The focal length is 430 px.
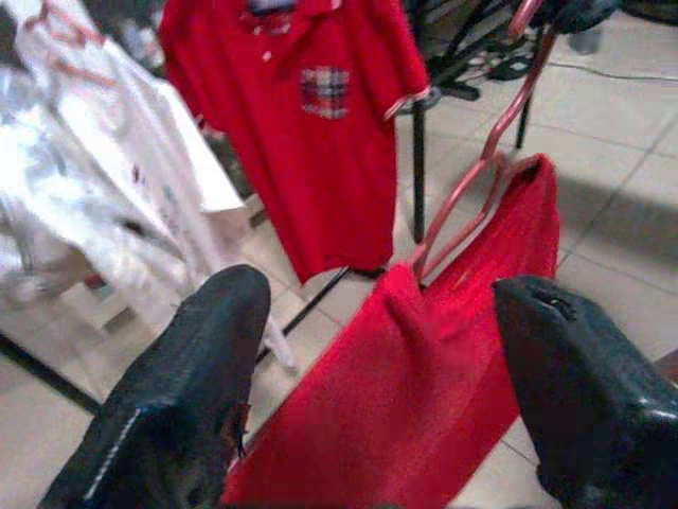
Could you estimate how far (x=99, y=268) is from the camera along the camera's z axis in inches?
16.94

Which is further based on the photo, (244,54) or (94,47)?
(244,54)

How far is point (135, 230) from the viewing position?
1.871 feet

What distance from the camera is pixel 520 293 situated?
88mm

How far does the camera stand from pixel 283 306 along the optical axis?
3.838 ft

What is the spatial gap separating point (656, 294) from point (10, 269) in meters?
1.233

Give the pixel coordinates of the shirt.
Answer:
(445, 360)

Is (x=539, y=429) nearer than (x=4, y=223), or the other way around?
(x=539, y=429)

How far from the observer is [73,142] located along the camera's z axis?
569 mm

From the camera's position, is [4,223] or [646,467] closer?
[646,467]

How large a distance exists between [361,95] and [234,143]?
24.4 centimetres

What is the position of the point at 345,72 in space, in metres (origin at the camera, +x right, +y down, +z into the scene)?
(0.005, -0.310, 0.727)

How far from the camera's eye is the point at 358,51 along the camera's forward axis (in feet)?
2.329

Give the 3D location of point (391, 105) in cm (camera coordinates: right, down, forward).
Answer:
(8.5, -26.2, 75.2)

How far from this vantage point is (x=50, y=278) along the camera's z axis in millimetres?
458

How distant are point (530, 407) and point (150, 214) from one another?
0.606m

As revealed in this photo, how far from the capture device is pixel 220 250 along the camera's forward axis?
620mm

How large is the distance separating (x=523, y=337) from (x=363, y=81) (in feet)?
2.389
